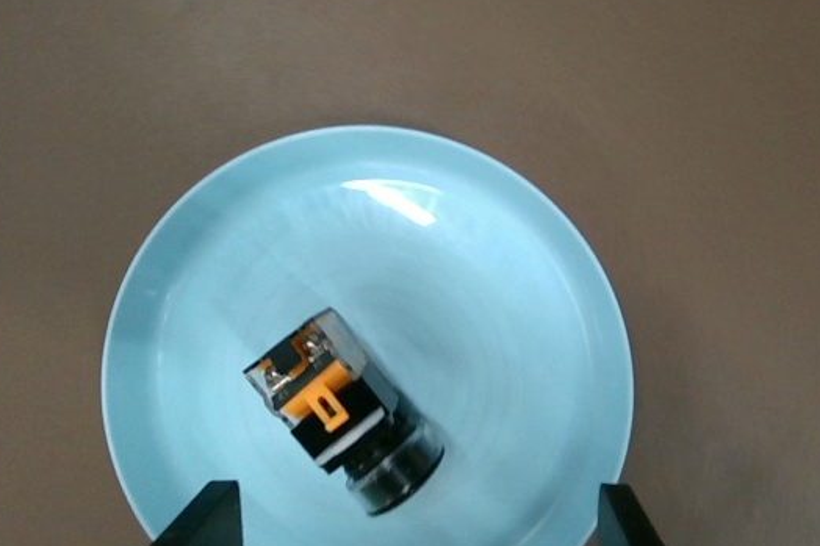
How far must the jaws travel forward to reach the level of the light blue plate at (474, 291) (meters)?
The light blue plate is 0.065 m ahead.
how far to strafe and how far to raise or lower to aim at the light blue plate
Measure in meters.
Roughly 0.017 m to the right and 0.055 m up.
